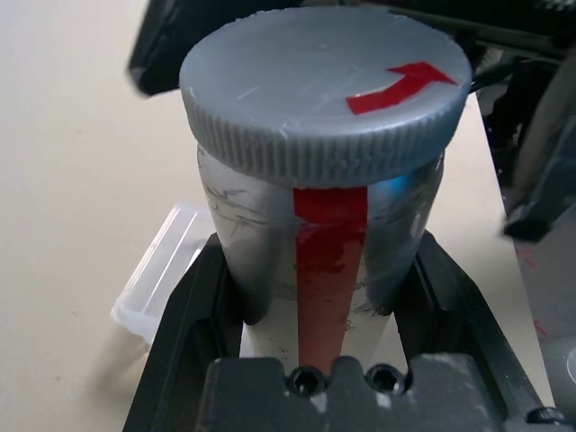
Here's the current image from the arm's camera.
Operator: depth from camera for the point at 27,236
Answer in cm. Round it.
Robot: 26 cm or so.
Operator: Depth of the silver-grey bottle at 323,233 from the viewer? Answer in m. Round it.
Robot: Depth: 0.07 m.
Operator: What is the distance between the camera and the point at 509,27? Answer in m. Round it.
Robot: Somewhere near 0.10 m.
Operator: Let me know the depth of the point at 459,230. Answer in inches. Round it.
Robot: Somewhere near 12 in.
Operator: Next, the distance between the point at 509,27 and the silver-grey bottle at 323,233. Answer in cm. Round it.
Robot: roughly 9 cm
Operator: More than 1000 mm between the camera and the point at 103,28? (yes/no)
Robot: No.
